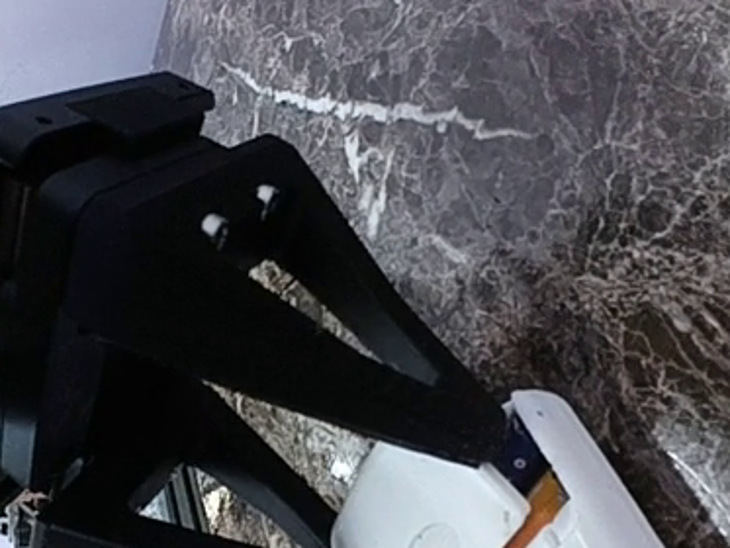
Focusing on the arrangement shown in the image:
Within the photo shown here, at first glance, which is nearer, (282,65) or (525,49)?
(525,49)

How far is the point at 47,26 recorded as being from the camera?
592 mm

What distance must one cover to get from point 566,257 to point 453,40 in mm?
78

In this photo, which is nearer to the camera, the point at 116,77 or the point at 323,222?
the point at 323,222

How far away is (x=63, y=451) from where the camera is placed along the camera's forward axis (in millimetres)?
125

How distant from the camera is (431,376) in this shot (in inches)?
4.90

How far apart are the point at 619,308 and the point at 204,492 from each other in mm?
263

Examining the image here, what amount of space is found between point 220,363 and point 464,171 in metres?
0.095

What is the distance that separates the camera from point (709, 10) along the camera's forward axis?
11.0cm

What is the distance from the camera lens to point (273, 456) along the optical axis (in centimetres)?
15.9

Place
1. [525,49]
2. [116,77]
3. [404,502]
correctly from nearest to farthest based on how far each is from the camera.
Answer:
[404,502] → [525,49] → [116,77]

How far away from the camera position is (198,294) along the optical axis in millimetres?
100

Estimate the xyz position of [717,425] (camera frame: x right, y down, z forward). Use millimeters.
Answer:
(61, 24, 102)

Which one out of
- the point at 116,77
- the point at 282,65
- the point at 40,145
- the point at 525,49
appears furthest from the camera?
the point at 116,77

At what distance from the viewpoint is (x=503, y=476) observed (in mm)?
123

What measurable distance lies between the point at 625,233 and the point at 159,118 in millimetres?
91

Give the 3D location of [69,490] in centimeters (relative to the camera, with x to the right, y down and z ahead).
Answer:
(-6.4, 4.7, 13.0)

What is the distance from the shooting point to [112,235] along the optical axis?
0.093 m

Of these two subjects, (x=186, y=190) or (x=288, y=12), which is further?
(x=288, y=12)

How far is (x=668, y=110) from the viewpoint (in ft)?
0.388

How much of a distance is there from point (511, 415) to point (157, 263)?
72 mm

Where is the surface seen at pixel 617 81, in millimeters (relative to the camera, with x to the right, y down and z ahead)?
(53, -40, 130)
